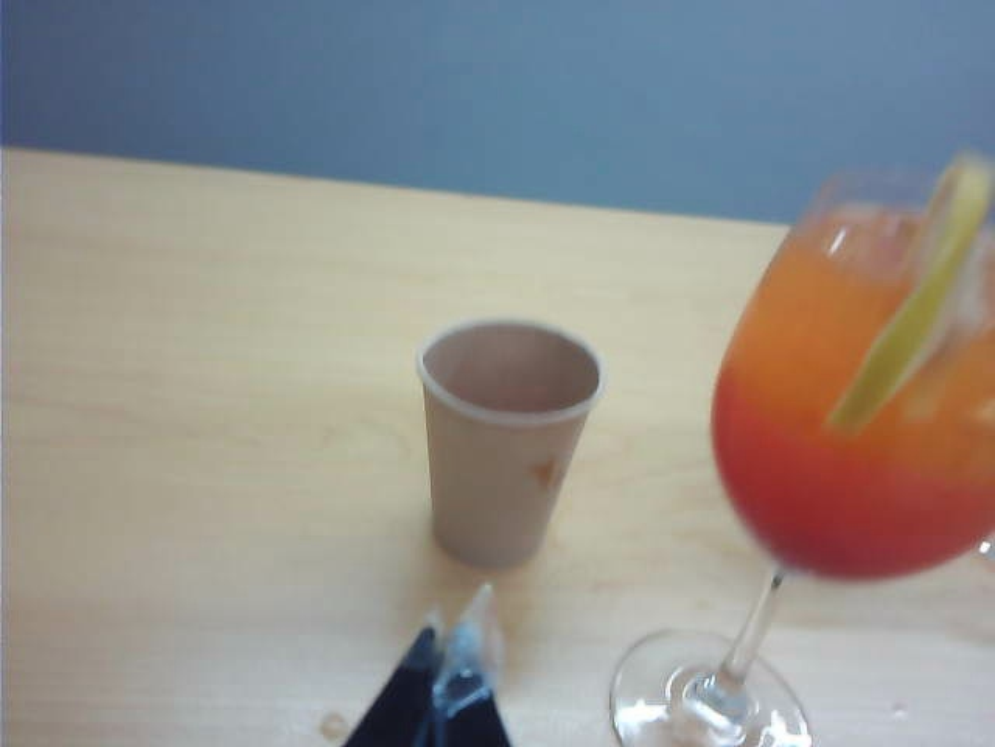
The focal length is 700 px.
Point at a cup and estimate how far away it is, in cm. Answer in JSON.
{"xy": [513, 388], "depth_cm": 32.0}
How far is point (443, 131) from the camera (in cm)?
67.0
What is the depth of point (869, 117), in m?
0.682
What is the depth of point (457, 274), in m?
0.551
